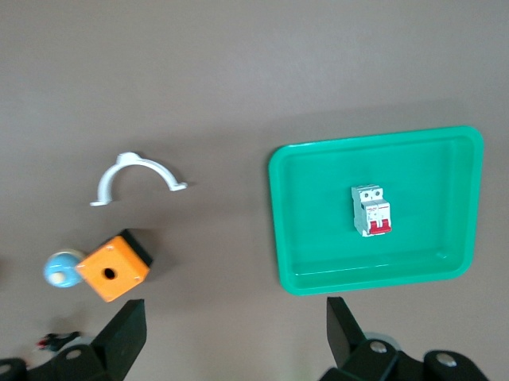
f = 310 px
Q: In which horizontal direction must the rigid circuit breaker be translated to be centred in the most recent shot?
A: left
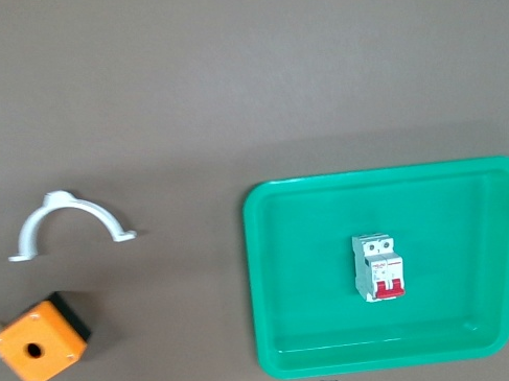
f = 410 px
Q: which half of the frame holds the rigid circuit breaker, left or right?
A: right
